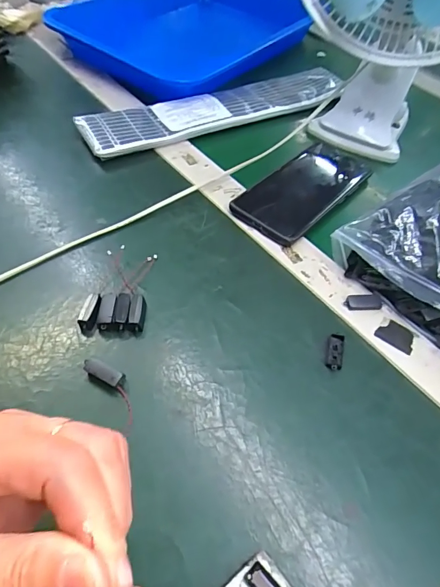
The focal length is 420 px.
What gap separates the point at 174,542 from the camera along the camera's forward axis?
0.780ft

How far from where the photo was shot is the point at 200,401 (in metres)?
0.288

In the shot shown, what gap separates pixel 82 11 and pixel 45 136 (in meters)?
0.329

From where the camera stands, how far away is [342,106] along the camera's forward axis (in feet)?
1.634

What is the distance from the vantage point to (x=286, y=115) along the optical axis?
1.743ft

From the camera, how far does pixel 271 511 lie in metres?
0.250

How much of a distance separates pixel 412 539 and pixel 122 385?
0.205 m

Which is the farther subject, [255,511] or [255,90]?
[255,90]

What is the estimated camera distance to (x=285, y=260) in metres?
0.375

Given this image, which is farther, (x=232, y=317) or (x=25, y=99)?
(x=25, y=99)

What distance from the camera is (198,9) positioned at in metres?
0.743

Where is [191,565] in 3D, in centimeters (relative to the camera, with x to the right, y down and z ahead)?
(-1.6, 15.1, 23.1)

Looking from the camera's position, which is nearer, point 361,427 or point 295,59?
point 361,427

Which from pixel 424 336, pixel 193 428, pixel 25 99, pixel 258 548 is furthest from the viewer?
pixel 25 99

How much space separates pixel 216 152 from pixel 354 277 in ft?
0.776

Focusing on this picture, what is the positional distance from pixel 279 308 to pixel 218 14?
2.228 feet

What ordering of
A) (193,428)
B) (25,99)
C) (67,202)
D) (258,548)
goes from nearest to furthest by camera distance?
(258,548) < (193,428) < (67,202) < (25,99)

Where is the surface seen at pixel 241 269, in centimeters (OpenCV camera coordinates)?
(2.0, -2.1, 37.4)

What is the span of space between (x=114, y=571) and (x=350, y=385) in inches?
8.29

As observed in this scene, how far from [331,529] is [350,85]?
0.469 meters

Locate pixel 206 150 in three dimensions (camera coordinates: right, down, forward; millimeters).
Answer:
(-15, -167, 484)

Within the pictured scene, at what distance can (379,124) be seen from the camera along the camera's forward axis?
481mm

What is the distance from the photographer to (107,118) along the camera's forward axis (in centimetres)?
46.0
